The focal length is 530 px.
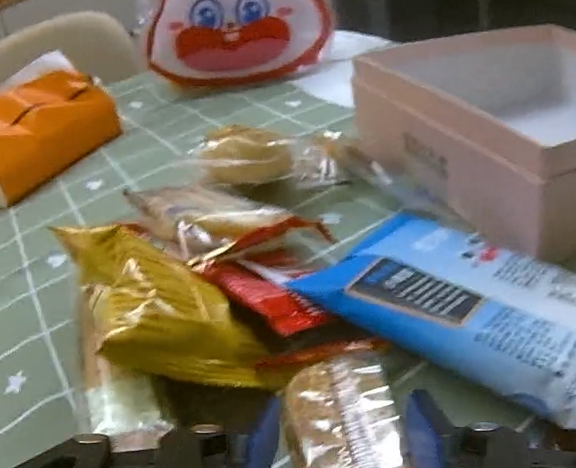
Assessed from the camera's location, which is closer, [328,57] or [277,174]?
[277,174]

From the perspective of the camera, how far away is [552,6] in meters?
1.76

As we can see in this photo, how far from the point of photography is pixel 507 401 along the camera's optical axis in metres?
0.17

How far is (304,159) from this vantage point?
1.039 ft

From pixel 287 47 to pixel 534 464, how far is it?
503 mm

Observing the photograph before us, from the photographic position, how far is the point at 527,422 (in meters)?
0.17

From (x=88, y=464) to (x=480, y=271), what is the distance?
17.1 cm

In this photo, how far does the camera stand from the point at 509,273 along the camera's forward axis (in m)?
0.20

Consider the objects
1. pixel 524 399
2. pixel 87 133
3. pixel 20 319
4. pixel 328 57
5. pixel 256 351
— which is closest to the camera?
pixel 524 399

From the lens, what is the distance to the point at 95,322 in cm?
18.0

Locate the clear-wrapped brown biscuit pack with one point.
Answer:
[349,440]

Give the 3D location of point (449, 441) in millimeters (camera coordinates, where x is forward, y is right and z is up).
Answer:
(97, 32, -42)

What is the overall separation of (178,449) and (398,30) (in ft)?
8.04

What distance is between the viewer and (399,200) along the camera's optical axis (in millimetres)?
296

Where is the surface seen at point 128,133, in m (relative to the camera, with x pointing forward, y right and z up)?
(0.491, -0.154, 0.098)

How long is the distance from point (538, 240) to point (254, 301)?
0.13 m

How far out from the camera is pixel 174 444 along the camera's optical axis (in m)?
0.09

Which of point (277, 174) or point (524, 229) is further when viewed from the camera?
point (277, 174)
